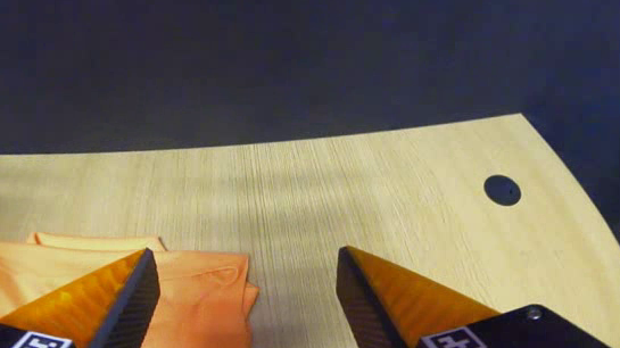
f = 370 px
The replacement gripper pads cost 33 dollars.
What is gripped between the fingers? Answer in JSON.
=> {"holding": null}
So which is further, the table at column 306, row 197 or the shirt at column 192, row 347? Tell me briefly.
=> Farther: the table
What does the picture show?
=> A gripper with two black and orange fingers is over a light wood-grain table with a folded orange cloth on the left.
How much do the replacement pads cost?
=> The replacement pads cost 33 dollars.
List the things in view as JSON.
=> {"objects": ["folded orange cloth", "light wood-grain table", "round black table grommet", "two gripper fingers"]}
